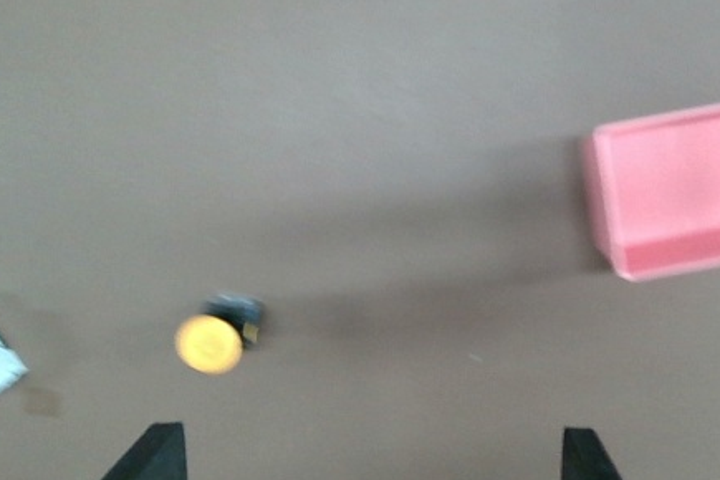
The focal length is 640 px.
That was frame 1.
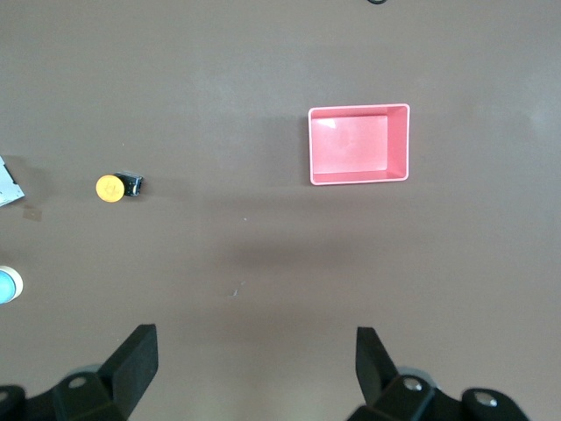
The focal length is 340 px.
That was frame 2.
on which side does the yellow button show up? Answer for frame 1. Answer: Left
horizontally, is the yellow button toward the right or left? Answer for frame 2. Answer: Left
